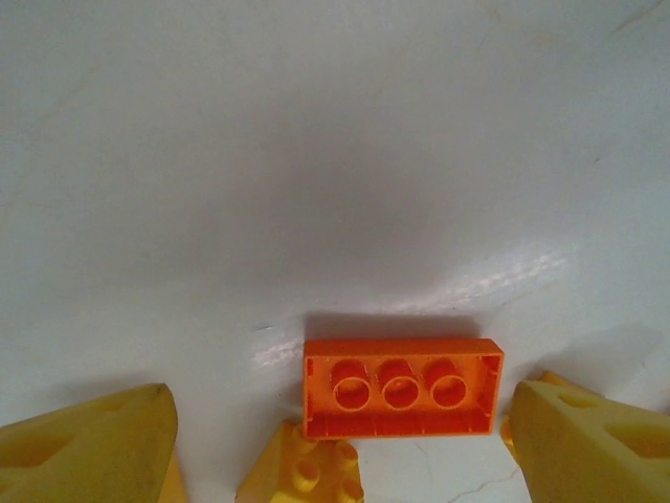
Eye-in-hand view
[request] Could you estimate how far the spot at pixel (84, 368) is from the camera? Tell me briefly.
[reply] Seen from the camera, the spot at pixel (84, 368) lies at a depth of 13.7 centimetres.
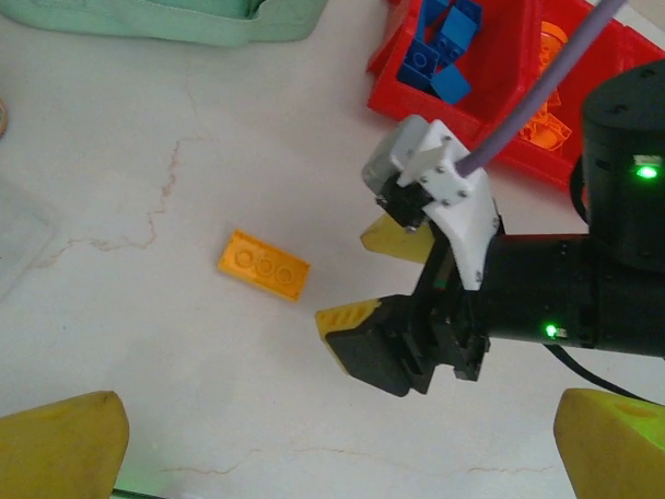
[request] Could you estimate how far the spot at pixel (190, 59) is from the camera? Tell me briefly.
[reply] Seen from the camera, the spot at pixel (190, 59) lies at a depth of 34.0 centimetres.
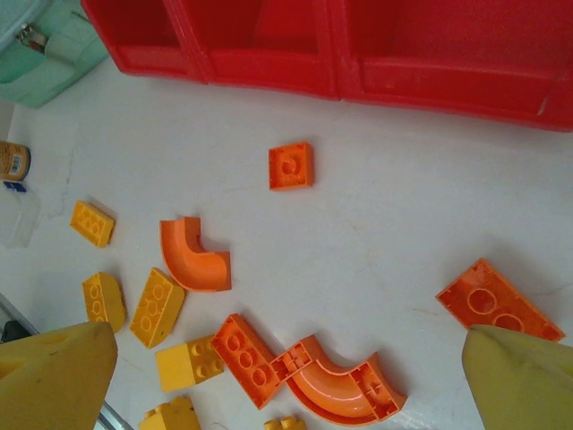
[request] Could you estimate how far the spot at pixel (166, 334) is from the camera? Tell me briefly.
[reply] Seen from the camera, the spot at pixel (166, 334) lies at a depth of 30.8 centimetres.
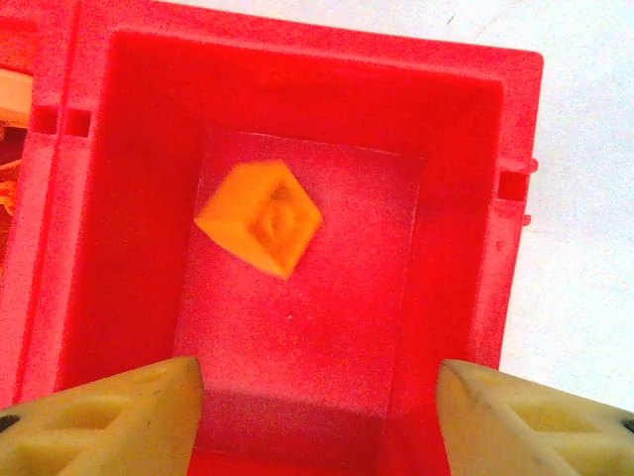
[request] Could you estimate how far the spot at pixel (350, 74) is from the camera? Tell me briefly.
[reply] Seen from the camera, the spot at pixel (350, 74) lies at a depth of 10.5 centimetres.
